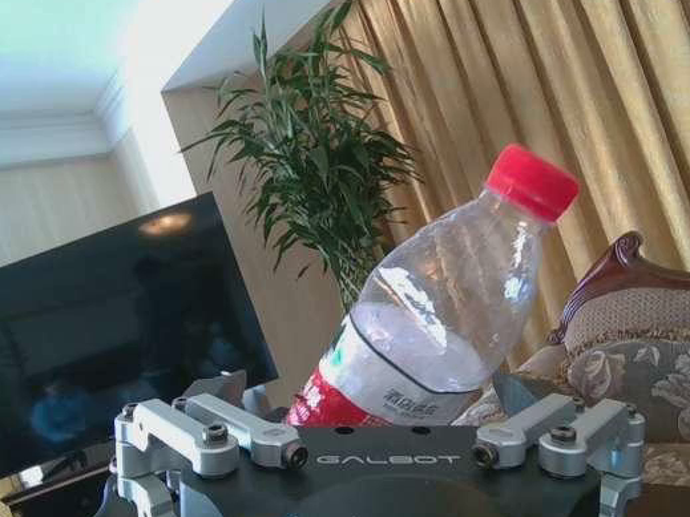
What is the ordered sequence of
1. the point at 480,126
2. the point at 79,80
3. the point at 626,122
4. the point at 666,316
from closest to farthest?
the point at 666,316
the point at 626,122
the point at 480,126
the point at 79,80

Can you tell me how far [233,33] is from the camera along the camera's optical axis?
2383 mm

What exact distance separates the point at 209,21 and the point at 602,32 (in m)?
1.59

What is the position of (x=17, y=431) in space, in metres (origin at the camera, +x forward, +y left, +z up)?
(2.286, 1.452, -0.769)

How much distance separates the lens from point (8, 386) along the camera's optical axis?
2277mm

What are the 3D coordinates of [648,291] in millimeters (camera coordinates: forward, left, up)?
(1501, -882, -97)

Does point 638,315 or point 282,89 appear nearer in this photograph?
point 638,315

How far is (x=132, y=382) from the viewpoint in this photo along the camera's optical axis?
2.35 m

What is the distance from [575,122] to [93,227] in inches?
106.49

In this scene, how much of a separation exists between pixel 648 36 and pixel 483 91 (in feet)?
2.16

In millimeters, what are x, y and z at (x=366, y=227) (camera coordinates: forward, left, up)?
(2117, -87, 124)

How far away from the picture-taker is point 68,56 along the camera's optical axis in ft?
8.31

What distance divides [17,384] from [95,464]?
494 mm

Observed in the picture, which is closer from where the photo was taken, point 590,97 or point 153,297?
point 590,97

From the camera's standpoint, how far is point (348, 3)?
200.6 cm

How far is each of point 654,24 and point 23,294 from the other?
2743mm

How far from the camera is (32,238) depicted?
9.741ft

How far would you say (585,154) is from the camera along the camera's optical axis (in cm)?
206.6

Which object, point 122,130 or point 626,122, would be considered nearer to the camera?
point 626,122

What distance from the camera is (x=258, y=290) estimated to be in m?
2.80

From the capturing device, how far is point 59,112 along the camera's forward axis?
120.13 inches

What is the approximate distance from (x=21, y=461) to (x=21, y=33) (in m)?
1.88

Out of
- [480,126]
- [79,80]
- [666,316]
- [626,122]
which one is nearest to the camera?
[666,316]
